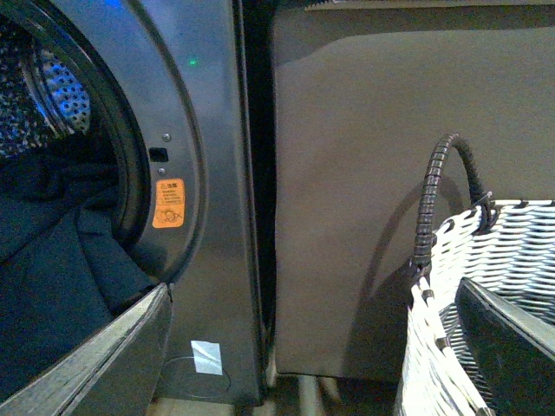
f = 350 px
[request] how far till the fingertips are even with the white woven basket at 441,346
Give it in mm.
[reply] Still 51 mm.
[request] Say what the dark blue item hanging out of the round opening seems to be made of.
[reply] It seems to be made of fabric.
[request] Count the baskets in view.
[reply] There is one basket in view.
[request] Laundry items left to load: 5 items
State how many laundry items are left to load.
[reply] There are 5 items left to load.
[request] which way to nudge the arm for the white woven basket at 441,346, left or right
[reply] Should be right.
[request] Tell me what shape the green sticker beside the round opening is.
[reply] It's orange, not green, and roughly square.
